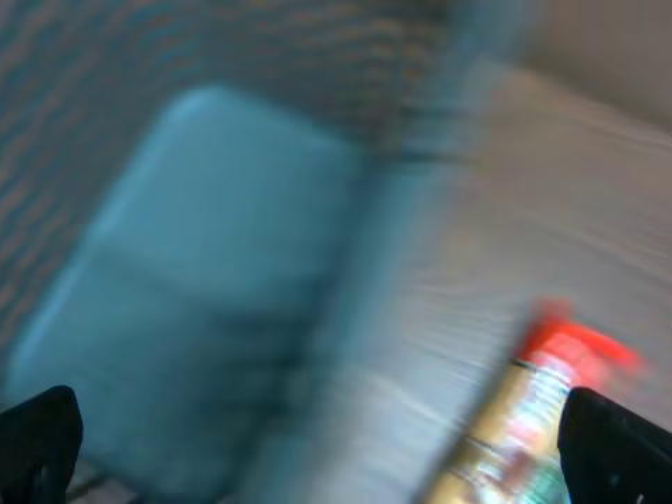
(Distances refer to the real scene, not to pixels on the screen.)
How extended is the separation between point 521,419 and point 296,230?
249mm

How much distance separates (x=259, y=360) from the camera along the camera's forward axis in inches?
15.18

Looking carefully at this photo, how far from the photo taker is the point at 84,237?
1.331 feet

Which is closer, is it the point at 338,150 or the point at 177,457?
the point at 177,457

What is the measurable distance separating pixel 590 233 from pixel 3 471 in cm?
50.5

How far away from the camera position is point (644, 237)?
468 millimetres

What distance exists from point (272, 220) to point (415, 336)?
17.2 centimetres

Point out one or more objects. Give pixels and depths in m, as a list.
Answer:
- orange packet (536, 406): 0.379 m
- blurred mass (186, 252): 0.410 m

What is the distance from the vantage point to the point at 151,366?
0.381 metres

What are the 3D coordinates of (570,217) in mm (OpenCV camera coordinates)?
(238, -35, 471)

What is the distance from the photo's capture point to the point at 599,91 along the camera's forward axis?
512 mm

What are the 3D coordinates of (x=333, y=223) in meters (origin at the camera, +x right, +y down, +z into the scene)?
(-0.003, -0.026, 0.421)

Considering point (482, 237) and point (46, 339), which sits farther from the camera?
point (482, 237)

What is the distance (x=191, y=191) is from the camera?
1.399 feet

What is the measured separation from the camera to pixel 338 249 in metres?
0.415

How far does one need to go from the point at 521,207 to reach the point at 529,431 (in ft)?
0.714

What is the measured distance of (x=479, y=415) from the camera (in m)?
0.410
